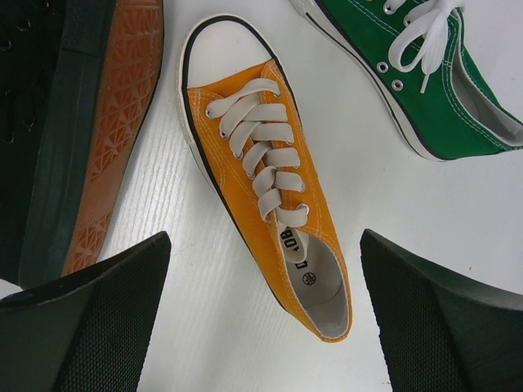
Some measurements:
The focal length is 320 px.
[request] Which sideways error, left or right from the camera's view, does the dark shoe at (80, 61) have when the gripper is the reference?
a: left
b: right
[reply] a
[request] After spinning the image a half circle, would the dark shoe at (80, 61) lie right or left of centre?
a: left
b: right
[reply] b
